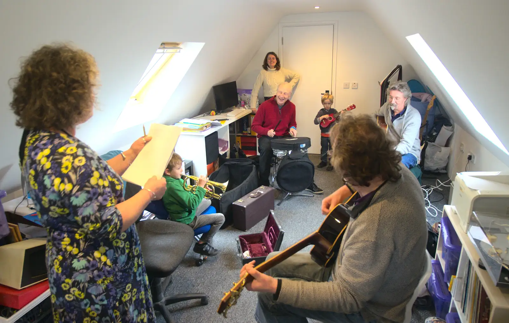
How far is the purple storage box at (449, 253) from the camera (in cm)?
185.4
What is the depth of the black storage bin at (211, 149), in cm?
360.4
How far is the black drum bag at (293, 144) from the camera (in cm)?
338.5
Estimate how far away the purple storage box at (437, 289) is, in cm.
190.8
